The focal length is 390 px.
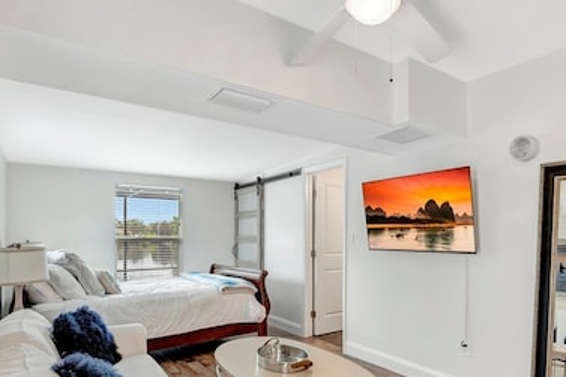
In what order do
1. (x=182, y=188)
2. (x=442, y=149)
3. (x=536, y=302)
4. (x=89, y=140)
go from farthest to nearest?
(x=182, y=188), (x=89, y=140), (x=442, y=149), (x=536, y=302)

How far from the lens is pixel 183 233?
257 inches

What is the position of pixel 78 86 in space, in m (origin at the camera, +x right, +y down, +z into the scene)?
(-0.99, -0.49, 2.19)

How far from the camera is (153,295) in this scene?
3990 mm

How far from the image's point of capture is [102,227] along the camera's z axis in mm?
6027

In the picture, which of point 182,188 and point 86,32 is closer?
point 86,32

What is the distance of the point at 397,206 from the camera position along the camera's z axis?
3309 millimetres

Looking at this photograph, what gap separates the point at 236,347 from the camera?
8.59 ft

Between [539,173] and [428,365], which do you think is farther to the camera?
[428,365]

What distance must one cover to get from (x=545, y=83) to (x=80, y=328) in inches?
126

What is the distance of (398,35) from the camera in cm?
229

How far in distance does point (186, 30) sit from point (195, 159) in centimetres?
326

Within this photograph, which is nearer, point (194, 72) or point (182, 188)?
point (194, 72)

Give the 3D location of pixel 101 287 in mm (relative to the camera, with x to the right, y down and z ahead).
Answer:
(-1802, 1033, 4145)

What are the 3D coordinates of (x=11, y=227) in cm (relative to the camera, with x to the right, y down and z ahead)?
(-338, 55, 545)

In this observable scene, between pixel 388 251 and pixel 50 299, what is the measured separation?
298cm

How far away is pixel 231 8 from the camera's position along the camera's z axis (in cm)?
209

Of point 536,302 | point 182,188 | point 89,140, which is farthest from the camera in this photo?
point 182,188

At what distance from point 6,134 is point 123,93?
259 centimetres

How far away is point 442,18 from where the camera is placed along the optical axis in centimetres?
209

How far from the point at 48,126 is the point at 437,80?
337 centimetres

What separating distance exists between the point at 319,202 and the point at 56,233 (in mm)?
3606

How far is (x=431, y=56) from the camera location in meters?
1.92
